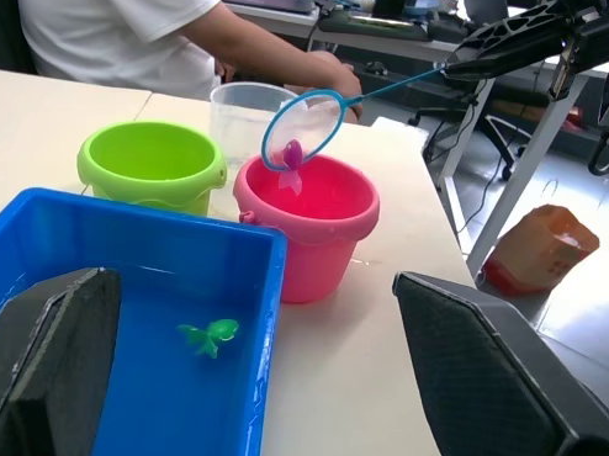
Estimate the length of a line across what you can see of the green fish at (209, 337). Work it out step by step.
Physical size ≈ 2.2 cm
Edge pixels: (208, 326), (213, 358)
Size in the image = √((213 - 208)² + (358 - 326)²) = 32 px
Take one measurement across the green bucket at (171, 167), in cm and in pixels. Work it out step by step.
Physical size ≈ 11.9 cm
Edge pixels: (80, 150), (225, 177)
Size in the image = √((225 - 80)² + (177 - 150)²) = 147 px
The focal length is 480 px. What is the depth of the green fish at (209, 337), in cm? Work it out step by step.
Distance = focal length · physical size / size in the image = 480 · 2.2 / 32 = 33.0 cm
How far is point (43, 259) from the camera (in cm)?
37.5
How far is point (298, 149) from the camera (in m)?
0.384
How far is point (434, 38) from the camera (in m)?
1.010
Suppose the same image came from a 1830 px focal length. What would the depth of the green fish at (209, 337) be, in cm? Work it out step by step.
Distance = focal length · physical size / size in the image = 1830 · 2.2 / 32 = 125.8 cm
